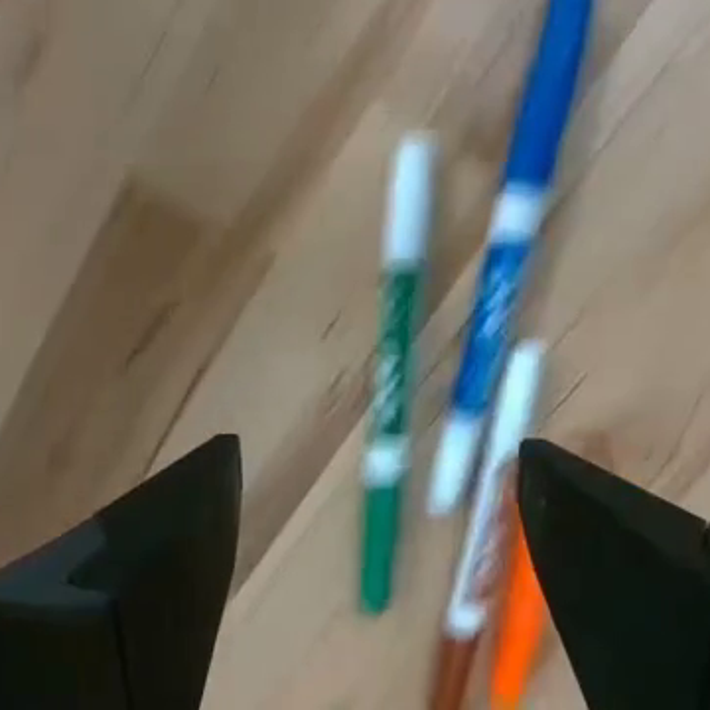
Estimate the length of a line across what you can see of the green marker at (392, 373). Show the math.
Physical span ≈ 13.7 cm
Opposite edges: (368, 614), (416, 133)
Span in pixels = √((416 − 368)² + (614 − 133)²) = 483 px
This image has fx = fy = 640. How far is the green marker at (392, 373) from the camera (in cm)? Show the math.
Distance from the camera = focal length × physical span / span in pixels = 640 × 13.7 / 483 = 18.2 cm
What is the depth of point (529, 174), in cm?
15.1
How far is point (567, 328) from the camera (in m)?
0.17
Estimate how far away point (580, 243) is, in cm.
16.6
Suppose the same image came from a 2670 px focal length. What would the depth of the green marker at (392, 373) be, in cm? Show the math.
Distance from the camera = focal length × physical span / span in pixels = 2670 × 13.7 / 483 = 75.7 cm
